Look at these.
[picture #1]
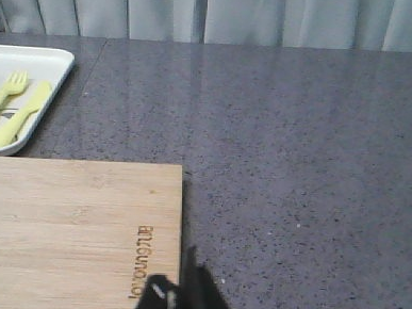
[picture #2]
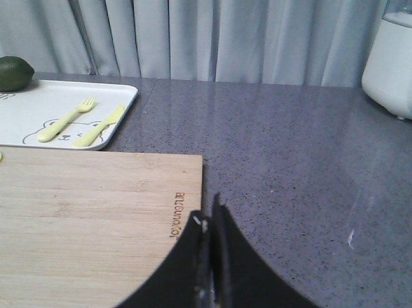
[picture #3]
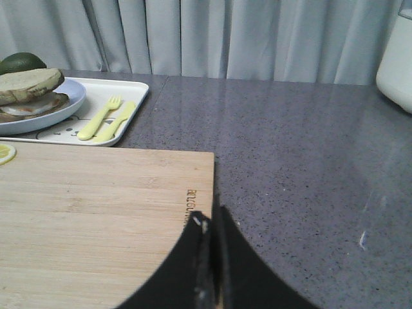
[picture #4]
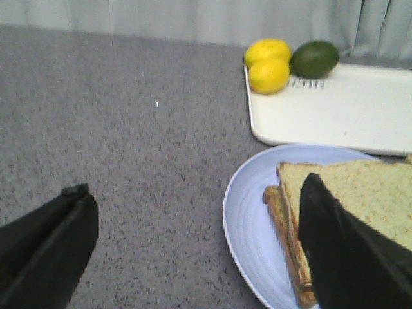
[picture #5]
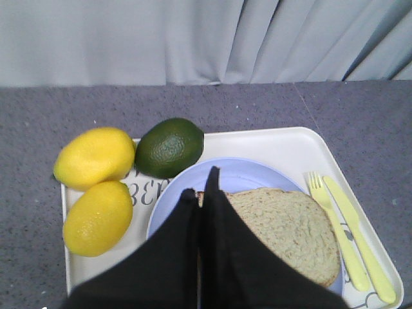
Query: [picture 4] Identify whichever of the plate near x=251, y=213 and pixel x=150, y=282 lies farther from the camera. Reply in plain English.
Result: The plate near x=251, y=213 lies farther out.
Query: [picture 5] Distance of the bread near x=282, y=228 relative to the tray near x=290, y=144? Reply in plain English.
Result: 190 millimetres
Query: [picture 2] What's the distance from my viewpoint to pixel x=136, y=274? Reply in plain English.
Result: I'd say 265 millimetres.
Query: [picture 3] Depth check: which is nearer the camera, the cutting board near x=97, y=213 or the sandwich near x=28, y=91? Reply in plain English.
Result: The cutting board, it seems.
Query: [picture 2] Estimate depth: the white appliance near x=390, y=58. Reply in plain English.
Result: 569 millimetres.
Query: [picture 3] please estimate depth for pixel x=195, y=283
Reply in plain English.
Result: It's 70 millimetres away.
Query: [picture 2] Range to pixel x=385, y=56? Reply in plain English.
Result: Roughly 580 millimetres from the viewpoint.
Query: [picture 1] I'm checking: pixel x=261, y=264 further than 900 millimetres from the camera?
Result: no
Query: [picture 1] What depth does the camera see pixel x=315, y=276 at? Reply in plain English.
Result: I'd say 350 millimetres.
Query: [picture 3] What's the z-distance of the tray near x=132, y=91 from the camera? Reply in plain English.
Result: It's 651 millimetres away.
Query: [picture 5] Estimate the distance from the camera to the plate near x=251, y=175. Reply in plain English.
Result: Close to 427 millimetres.
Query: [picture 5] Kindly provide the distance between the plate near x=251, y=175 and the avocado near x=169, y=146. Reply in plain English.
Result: I'd say 133 millimetres.
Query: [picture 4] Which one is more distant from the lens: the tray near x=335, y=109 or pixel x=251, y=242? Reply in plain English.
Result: The tray near x=335, y=109 is deeper.
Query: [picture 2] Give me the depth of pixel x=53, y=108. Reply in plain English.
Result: Maybe 576 millimetres.
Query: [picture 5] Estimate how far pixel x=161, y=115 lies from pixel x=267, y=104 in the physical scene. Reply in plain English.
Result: The distance is about 186 millimetres.
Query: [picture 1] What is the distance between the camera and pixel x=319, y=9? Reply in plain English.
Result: It's about 735 millimetres away.
